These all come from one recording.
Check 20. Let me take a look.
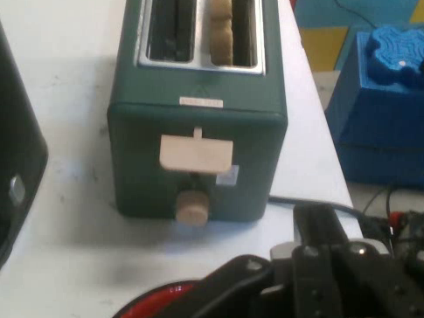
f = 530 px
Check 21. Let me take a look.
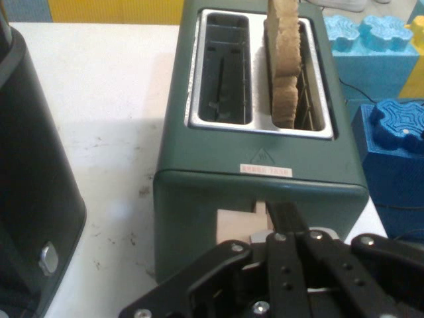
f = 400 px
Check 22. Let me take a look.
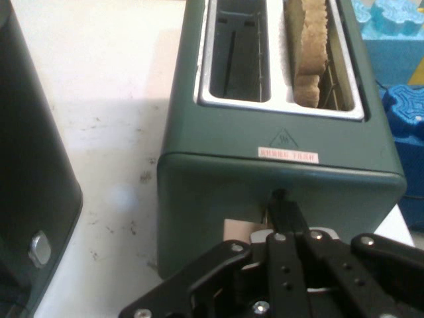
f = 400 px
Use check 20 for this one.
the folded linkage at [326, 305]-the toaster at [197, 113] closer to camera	the folded linkage
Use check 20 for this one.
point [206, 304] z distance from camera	120 mm
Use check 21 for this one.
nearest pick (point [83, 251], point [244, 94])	point [244, 94]
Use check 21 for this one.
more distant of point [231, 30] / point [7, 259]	point [231, 30]
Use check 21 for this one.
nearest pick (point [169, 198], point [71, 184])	point [169, 198]
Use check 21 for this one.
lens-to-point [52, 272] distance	314 mm
